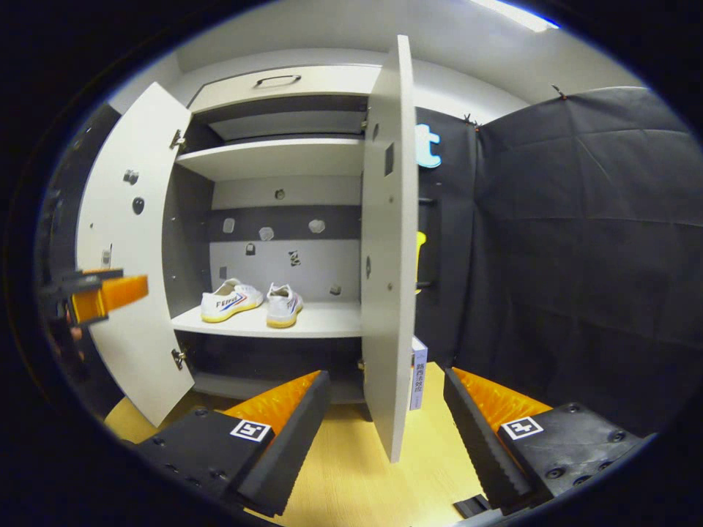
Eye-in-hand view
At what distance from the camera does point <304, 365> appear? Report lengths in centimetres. It's 61.7 cm away.
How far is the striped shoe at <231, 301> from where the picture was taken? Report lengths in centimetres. 48.8 cm or so.
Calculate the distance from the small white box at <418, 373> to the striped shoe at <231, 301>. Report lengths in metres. I get 0.528 m.
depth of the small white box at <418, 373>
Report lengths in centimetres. About 55.9 cm.
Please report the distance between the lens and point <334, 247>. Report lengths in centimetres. It's roughly 70.0 cm from the lens.
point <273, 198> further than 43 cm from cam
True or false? True
